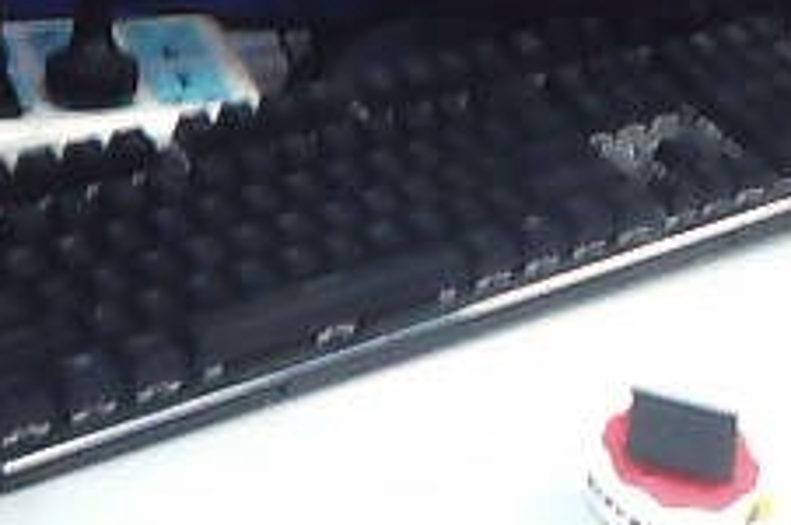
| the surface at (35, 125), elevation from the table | 3.1 cm |
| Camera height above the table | 37.9 cm |
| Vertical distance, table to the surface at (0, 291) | 3.5 cm |
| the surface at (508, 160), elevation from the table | 4.0 cm |
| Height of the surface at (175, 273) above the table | 3.5 cm |
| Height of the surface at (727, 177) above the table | 3.5 cm |
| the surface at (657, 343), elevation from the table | 0.0 cm |
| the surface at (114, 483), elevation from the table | 0.0 cm |
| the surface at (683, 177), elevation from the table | 3.5 cm |
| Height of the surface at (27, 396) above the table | 2.8 cm |
